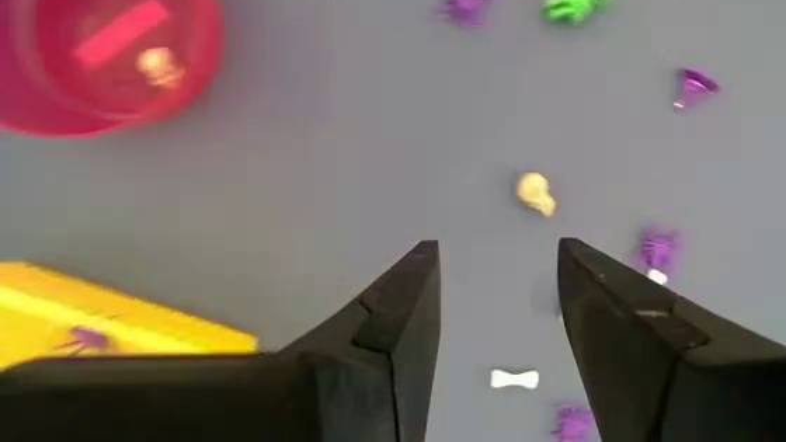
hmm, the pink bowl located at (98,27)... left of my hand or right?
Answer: left
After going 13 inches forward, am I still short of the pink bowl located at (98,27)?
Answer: no
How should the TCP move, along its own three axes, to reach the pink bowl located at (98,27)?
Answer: left: 7.4 inches / up: 2.0 inches / forward: 5.9 inches
